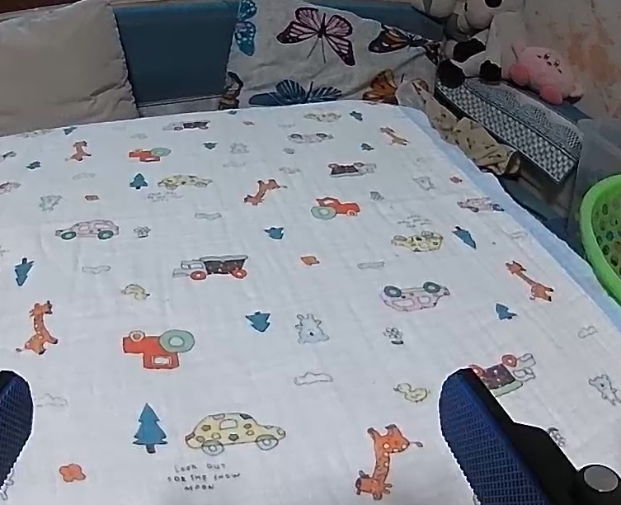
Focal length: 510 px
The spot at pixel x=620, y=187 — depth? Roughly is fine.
Depth: 0.49 m.
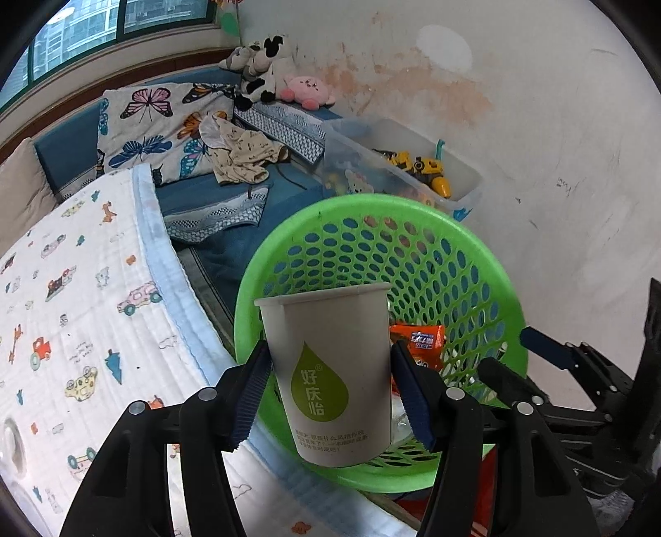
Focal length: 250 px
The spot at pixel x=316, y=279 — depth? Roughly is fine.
Depth: 0.31 m.
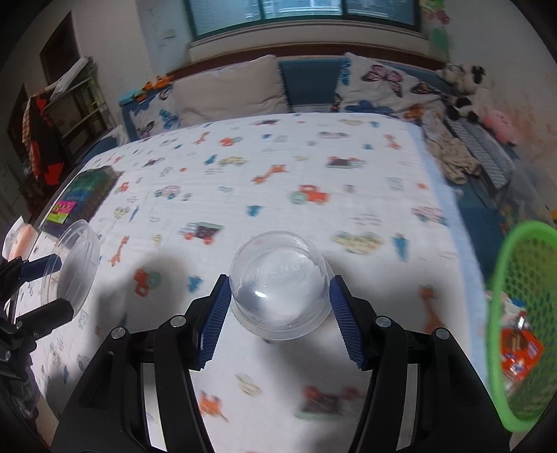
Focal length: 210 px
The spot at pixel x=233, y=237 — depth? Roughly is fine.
Depth: 0.23 m.
